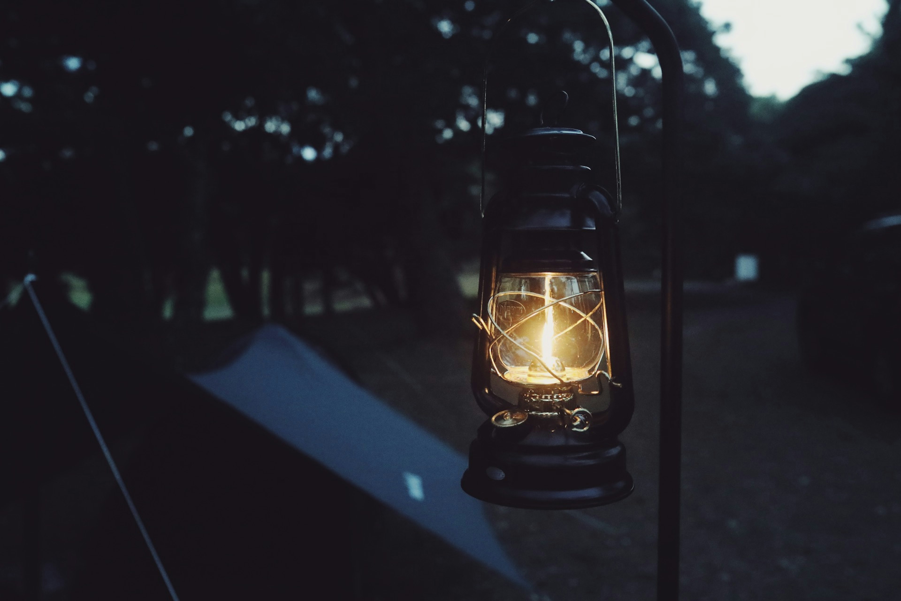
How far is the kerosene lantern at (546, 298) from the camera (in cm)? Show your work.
Edges: (554, 93), (551, 508)
Actual span ≈ 29.0 cm
Span in pixels = √((554 - 551)² + (508 - 93)²) = 415 px
Focal length ≈ 740 px
Depth = focal length × actual span / span in pixels = 740 × 29.0 / 415 = 51.7 cm
